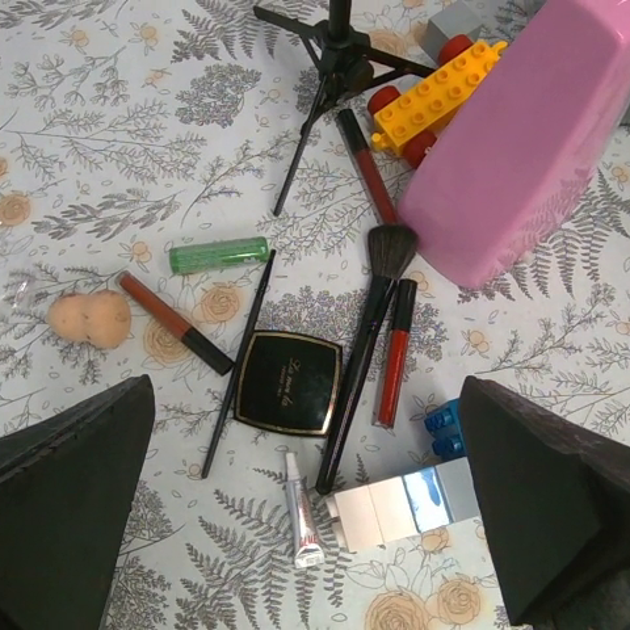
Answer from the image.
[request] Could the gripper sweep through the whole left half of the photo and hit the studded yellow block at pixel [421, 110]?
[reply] no
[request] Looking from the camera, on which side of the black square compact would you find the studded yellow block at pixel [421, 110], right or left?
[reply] right
